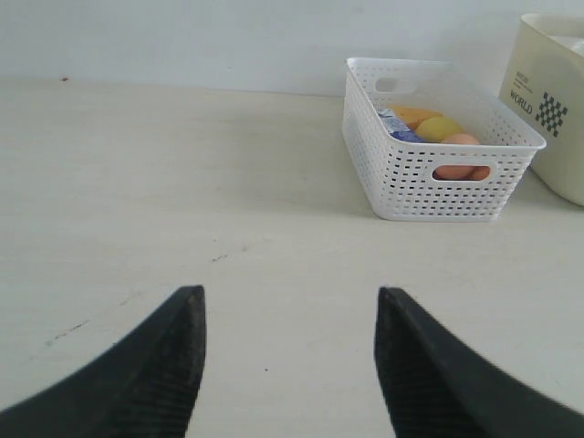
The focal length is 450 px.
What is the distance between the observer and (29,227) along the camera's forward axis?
1.266ft

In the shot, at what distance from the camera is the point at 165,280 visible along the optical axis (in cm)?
35.0

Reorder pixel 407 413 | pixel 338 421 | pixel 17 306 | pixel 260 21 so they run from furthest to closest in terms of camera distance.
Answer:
pixel 260 21 > pixel 17 306 > pixel 338 421 > pixel 407 413

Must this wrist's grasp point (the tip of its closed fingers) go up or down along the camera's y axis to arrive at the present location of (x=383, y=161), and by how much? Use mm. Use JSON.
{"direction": "up", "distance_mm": 65}

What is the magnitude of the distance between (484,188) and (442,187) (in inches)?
1.58

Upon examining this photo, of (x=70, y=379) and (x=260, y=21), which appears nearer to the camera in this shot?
(x=70, y=379)

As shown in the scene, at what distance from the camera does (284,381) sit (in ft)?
0.947

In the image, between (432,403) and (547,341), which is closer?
(432,403)

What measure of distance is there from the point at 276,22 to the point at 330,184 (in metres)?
0.263

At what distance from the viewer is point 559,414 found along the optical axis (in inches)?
2.56

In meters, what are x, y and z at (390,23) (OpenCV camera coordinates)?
(0.135, -0.238, 0.612)

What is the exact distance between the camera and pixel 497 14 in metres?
0.612

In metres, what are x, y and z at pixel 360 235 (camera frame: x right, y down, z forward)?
(0.065, 0.034, 0.412)

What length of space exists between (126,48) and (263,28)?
188 mm

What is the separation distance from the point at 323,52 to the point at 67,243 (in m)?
0.422

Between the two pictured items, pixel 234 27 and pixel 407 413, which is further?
pixel 234 27

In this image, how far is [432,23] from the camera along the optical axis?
614 millimetres

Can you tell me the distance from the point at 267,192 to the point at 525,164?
0.238m

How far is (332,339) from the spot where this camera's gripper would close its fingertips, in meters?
0.210

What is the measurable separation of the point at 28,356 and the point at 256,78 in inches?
18.44

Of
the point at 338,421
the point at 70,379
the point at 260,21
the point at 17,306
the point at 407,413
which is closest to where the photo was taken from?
the point at 70,379

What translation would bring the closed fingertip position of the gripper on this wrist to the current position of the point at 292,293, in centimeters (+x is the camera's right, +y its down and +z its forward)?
(0.0, 4.1, 22.9)

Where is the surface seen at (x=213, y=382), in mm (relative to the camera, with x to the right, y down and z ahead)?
(-48, 116, 284)

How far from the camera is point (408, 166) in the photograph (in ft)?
1.286

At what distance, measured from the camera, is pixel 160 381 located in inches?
3.21

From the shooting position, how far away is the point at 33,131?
1.687ft

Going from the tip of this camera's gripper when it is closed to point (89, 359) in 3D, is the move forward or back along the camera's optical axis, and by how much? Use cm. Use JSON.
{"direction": "forward", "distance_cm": 17.1}
